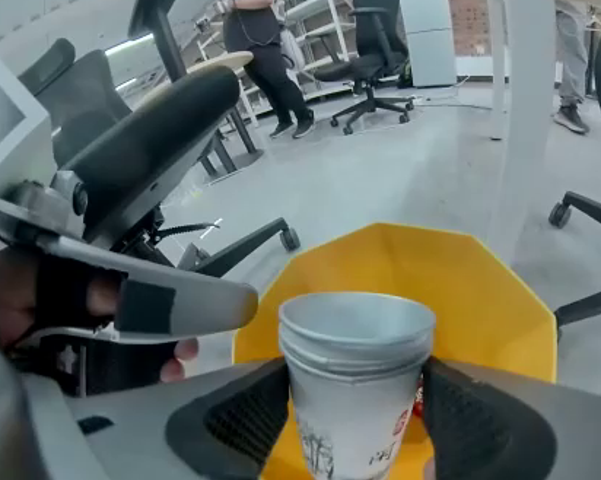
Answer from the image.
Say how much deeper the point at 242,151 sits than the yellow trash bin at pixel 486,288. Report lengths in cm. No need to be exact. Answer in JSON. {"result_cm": 209}
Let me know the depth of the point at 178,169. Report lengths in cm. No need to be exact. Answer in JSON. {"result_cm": 28}
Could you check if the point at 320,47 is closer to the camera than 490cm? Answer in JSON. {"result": true}
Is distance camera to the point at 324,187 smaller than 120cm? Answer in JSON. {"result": true}
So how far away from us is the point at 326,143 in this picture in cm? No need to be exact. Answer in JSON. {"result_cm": 141}
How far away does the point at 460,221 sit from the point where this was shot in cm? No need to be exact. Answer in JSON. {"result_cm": 51}
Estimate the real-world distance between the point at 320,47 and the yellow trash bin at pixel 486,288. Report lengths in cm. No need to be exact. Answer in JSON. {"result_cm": 404}
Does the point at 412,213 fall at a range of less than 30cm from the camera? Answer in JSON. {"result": false}
